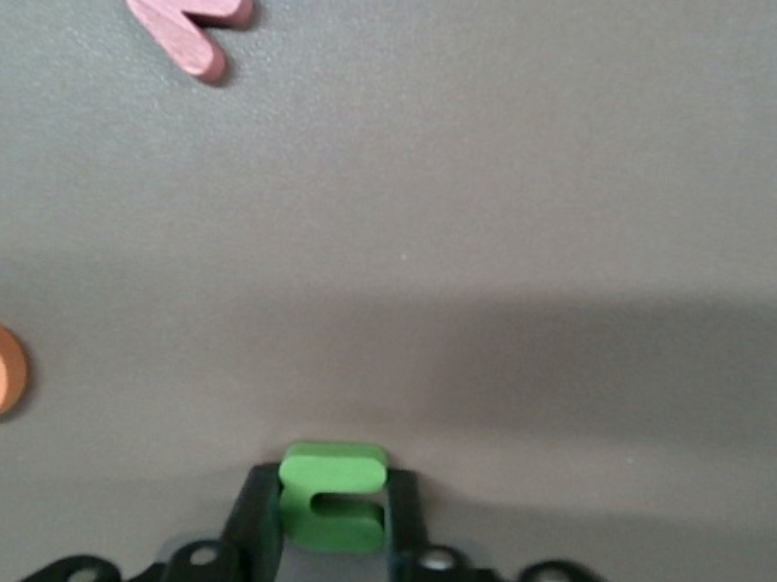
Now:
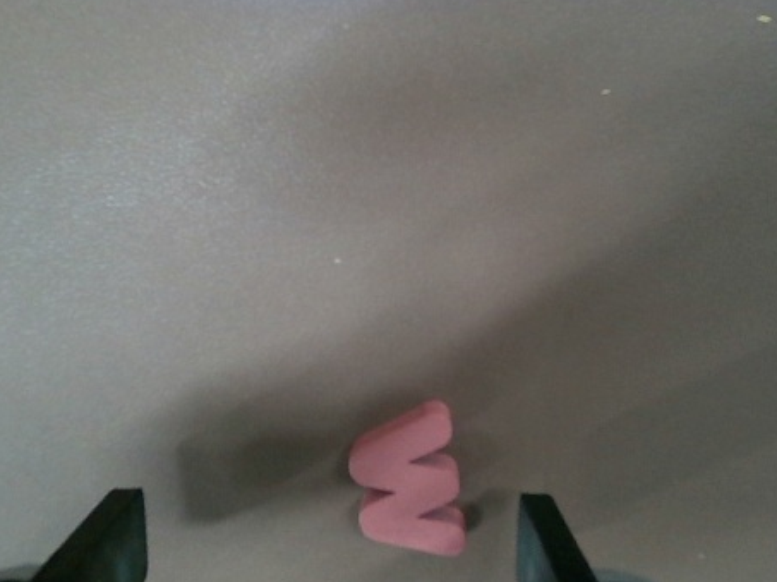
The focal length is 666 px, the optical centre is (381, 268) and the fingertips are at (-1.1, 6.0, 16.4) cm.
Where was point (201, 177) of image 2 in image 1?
out of view
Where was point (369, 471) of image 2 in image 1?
out of view
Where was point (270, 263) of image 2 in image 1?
out of view
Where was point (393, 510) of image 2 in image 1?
out of view
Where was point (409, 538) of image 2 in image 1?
[161, 28]
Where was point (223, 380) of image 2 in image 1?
out of view
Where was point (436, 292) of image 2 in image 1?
out of view
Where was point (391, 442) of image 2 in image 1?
out of view
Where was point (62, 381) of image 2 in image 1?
out of view
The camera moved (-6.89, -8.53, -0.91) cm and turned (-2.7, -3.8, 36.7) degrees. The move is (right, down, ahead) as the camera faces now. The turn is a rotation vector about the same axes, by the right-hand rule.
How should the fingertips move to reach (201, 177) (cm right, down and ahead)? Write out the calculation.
In image 1: out of view, so can't triangulate
Estimated depth ≈ 14.5 cm
Right of the camera = (x - centre x) · depth / focal length = (201 - 381) · 14.5 / 666 = -3.9 cm
Down from the camera = (y - centre y) · depth / focal length = (177 - 268) · 14.5 / 666 = -2.0 cm
Offset = (right, down, depth) - fingertips = (-3.9, -2.0, 14.5) - (-1.1, 6.0, 16.4) = (-2.8, -8.0, -1.9) cm
If I closed now, would that point be between the fingertips? no
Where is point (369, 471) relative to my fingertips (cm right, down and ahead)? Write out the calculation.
In image 1: out of view, so can't triangulate
Estimated depth ≈ 15.1 cm
Right of the camera = (x - centre x) · depth / focal length = (369 - 381) · 15.1 / 666 = -0.3 cm
Down from the camera = (y - centre y) · depth / focal length = (471 - 268) · 15.1 / 666 = 4.6 cm
Offset = (right, down, depth) - fingertips = (-0.3, 4.6, 15.1) - (-1.1, 6.0, 16.4) = (0.8, -1.4, -1.3) cm
If I closed now, would that point be between the fingertips? maybe
